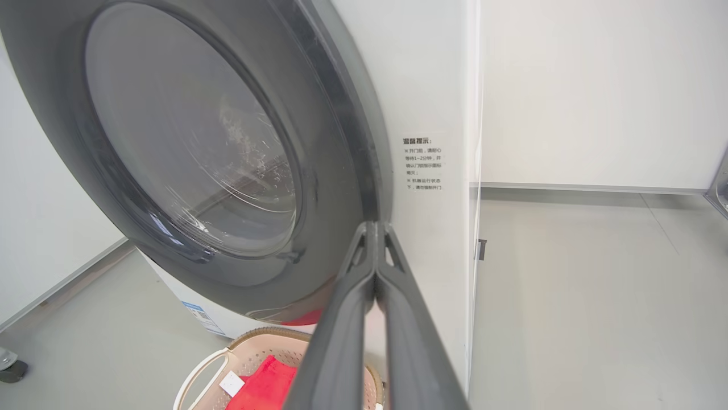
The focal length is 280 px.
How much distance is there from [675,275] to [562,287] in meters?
0.160

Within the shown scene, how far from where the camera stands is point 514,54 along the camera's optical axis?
60.0 cm

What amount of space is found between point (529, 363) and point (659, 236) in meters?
0.368

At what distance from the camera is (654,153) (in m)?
0.608

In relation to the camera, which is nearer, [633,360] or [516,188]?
[633,360]

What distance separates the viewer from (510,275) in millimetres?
582

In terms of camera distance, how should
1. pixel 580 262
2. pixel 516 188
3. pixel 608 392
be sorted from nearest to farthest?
1. pixel 608 392
2. pixel 580 262
3. pixel 516 188

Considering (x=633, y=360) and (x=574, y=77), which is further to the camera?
(x=574, y=77)

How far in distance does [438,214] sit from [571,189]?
0.702 meters

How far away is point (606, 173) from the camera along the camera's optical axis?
0.671m

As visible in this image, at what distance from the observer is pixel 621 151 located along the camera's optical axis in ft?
2.070

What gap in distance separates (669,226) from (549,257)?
0.709 feet

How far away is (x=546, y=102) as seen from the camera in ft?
2.065

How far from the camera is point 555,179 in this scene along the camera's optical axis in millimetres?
718

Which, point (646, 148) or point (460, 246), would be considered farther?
point (646, 148)

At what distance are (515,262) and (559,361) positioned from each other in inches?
9.76

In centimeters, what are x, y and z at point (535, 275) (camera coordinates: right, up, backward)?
(34.2, -9.5, -55.3)

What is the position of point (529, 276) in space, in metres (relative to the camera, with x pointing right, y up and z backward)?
(0.331, -0.098, -0.558)

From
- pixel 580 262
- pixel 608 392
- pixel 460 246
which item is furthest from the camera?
pixel 580 262

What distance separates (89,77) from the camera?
237 millimetres

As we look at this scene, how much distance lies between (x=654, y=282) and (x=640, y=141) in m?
0.368

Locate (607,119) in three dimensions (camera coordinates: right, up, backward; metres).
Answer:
(0.543, 0.241, -0.606)

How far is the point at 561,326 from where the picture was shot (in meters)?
0.443
